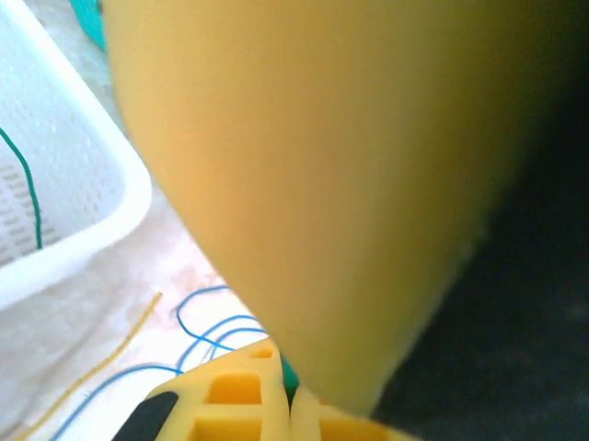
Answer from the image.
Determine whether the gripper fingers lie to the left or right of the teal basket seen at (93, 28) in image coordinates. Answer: Right.
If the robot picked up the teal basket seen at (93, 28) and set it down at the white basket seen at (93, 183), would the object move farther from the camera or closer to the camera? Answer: Closer.
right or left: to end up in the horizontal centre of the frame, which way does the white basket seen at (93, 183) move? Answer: Right.
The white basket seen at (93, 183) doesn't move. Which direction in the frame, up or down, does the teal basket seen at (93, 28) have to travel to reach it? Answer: Down.
